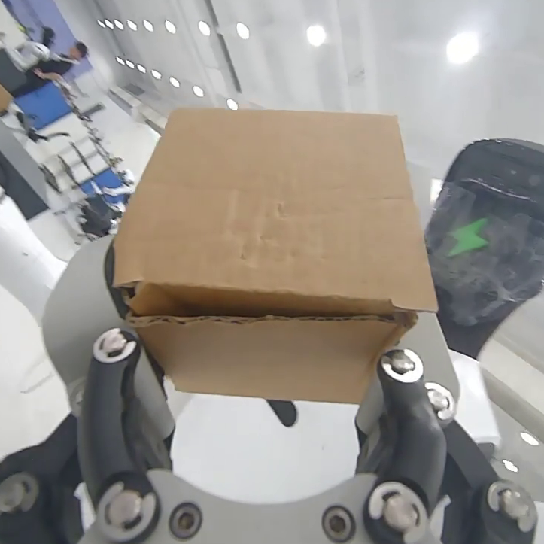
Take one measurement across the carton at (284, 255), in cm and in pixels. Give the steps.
Physical size ≈ 7.6 cm
Endpoints: (113, 246), (427, 263)
Size in the image = √((427 - 113)² + (263 - 246)²) = 314 px
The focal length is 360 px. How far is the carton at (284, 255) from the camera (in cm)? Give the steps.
Depth = focal length × physical size / size in the image = 360 × 7.6 / 314 = 8.7 cm
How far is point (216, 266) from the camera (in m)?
0.084
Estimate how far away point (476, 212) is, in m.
0.403
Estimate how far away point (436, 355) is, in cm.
9.8
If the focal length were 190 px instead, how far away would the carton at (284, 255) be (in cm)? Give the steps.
Depth = focal length × physical size / size in the image = 190 × 7.6 / 314 = 4.6 cm
